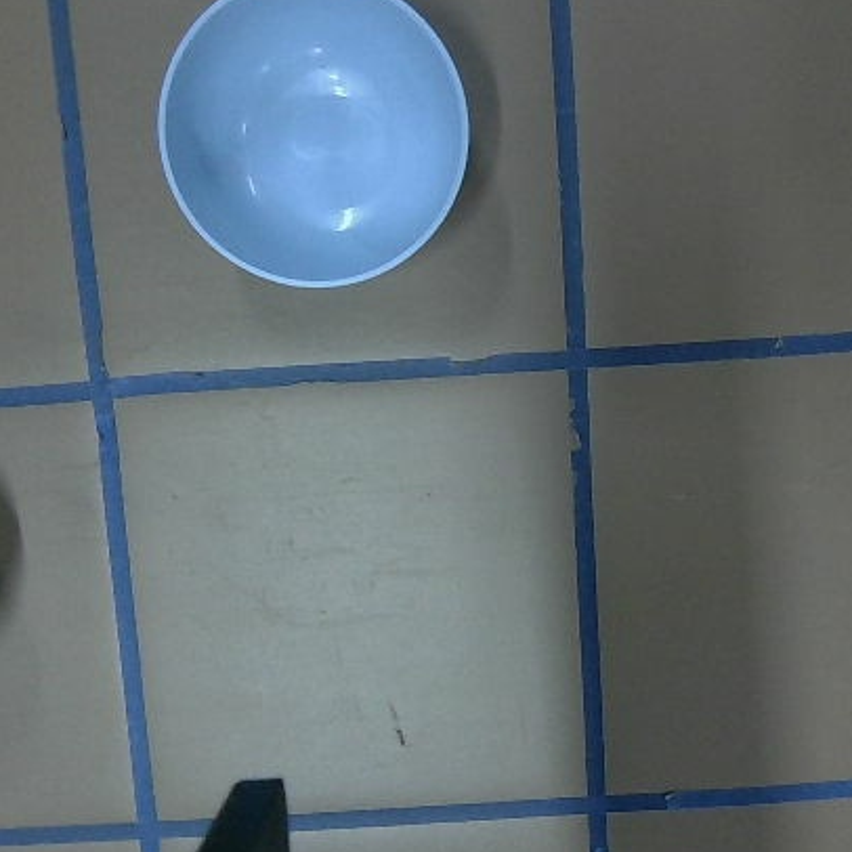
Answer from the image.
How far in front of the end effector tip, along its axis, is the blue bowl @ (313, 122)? 32.7 cm
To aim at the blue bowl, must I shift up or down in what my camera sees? Up
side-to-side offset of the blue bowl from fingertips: 10.6 cm left
